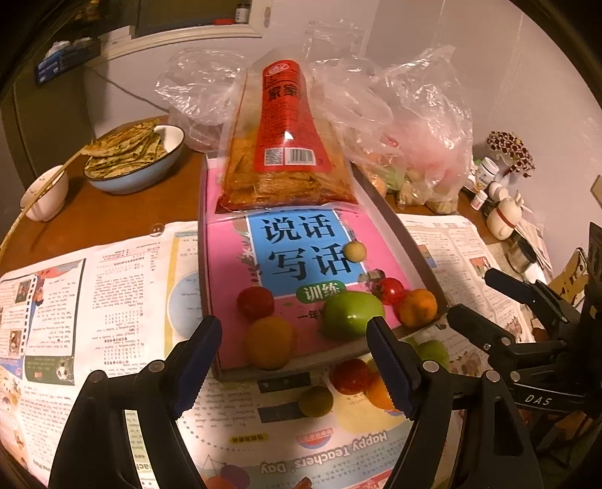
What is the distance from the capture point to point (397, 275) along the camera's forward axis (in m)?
0.249

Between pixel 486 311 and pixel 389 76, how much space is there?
353 millimetres

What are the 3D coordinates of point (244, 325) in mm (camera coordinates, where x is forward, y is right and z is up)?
(189, -44, -58)

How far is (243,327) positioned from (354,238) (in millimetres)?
165

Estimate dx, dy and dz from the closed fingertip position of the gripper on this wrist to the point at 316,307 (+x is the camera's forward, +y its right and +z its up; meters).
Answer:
(0.080, 0.019, -0.012)

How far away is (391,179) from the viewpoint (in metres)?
0.334

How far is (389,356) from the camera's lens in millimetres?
83

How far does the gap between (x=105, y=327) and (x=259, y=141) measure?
0.266m

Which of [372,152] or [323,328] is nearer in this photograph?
[323,328]

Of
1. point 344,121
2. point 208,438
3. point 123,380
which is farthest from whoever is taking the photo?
point 344,121

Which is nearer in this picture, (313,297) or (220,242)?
(313,297)

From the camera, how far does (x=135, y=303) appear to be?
18.7cm

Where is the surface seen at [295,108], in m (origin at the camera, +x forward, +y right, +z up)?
(0.240, -0.002, 0.180)

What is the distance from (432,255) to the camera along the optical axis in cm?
29.4

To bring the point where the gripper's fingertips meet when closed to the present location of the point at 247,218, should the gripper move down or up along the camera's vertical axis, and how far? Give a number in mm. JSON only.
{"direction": "up", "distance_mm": 81}

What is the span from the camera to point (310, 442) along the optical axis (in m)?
0.143

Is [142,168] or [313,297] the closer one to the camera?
[313,297]

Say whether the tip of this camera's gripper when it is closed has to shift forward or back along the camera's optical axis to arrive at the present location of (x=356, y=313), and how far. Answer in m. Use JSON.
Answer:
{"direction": "forward", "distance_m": 0.038}

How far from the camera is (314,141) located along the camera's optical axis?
269mm

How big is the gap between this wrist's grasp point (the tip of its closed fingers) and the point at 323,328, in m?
0.059

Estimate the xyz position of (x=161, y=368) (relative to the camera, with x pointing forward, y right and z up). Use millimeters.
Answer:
(67, -49, -41)

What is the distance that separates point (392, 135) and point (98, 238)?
42.6 cm

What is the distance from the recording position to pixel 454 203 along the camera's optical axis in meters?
0.355

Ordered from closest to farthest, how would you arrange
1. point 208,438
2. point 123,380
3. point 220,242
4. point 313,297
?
point 123,380
point 208,438
point 313,297
point 220,242

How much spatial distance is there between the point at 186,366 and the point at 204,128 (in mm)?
390

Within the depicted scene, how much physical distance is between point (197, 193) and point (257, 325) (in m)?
0.228

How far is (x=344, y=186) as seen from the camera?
0.288m
